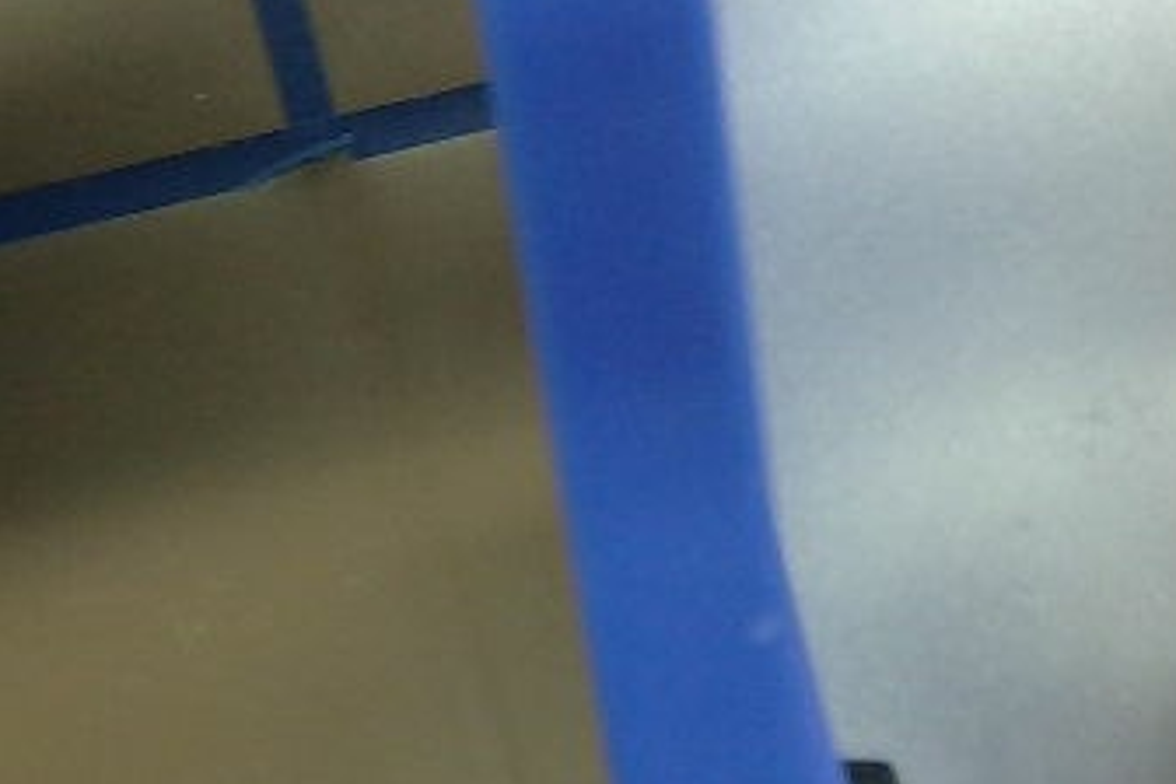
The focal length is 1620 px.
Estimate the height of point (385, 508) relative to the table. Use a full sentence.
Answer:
Measured up from the table, point (385, 508) is at 0.0 inches.
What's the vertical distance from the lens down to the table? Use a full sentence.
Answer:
The camera is 13.3 inches above the table.
